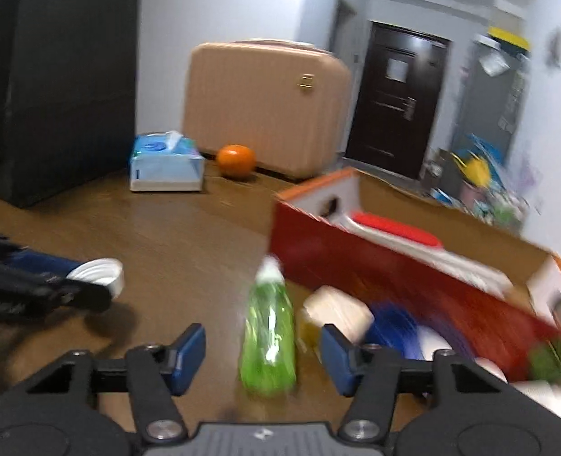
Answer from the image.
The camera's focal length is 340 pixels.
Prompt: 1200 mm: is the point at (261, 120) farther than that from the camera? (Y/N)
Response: N.

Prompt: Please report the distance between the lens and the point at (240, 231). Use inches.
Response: About 15.3 in.

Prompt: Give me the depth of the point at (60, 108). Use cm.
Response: About 36.3 cm.

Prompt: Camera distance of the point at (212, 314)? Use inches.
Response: About 9.8 in.

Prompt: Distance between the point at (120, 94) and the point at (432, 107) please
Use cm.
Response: About 461.1 cm.

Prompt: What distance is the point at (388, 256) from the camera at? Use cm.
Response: About 25.1 cm.

